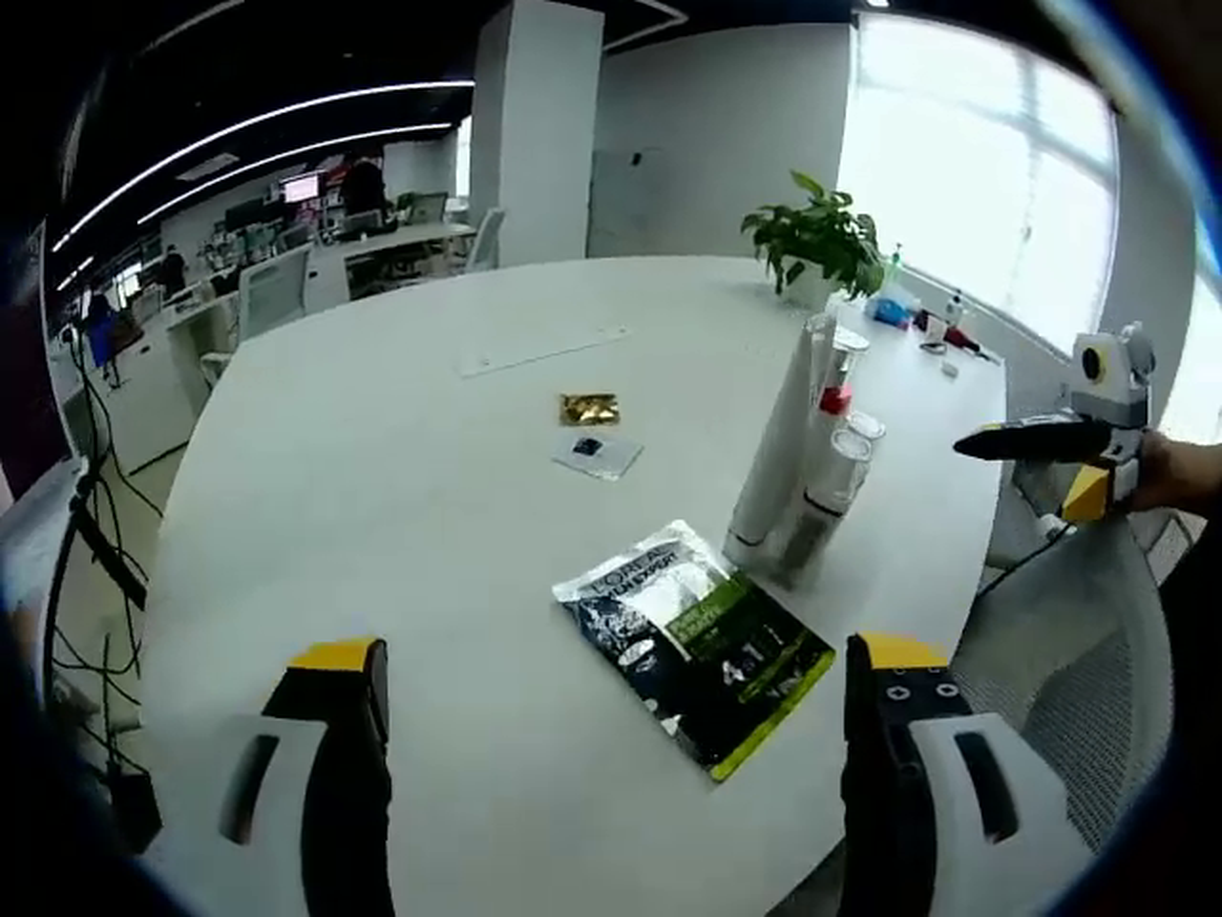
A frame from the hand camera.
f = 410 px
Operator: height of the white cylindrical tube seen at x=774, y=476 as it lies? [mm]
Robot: 179mm
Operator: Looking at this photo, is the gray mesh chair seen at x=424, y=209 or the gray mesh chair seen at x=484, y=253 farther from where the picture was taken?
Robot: the gray mesh chair seen at x=424, y=209
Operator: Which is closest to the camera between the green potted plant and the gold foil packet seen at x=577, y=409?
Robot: the gold foil packet
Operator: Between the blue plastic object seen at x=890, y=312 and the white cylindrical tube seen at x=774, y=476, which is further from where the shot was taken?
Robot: the blue plastic object
